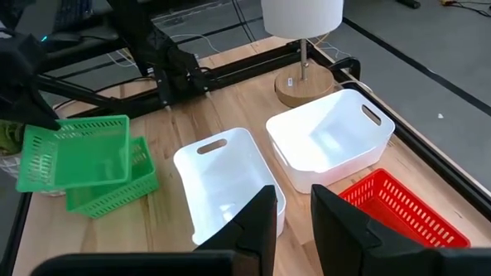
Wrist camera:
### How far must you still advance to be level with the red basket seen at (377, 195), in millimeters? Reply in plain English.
The along-axis distance from the fingertips to the red basket seen at (377, 195) works out to 299 mm.

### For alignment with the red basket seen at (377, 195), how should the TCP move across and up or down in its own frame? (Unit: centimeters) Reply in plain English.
To line the gripper up with the red basket seen at (377, 195) in its own frame, it should move 17 cm right and 17 cm down.

